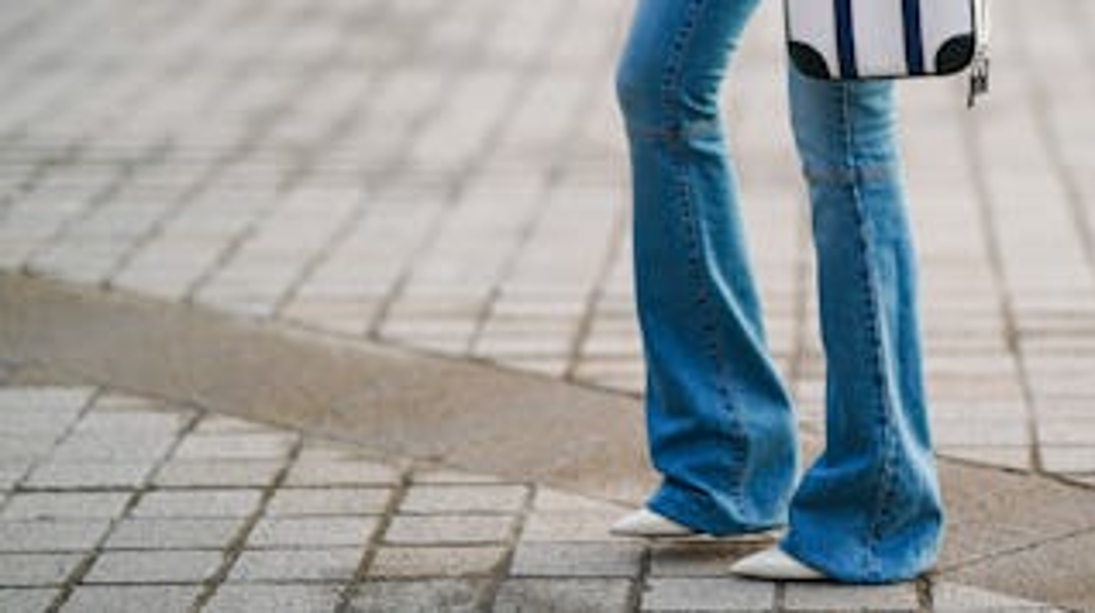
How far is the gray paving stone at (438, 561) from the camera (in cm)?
675.3
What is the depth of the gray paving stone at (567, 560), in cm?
674.0
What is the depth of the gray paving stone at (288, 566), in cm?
672.0
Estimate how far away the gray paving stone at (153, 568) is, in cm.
672.0
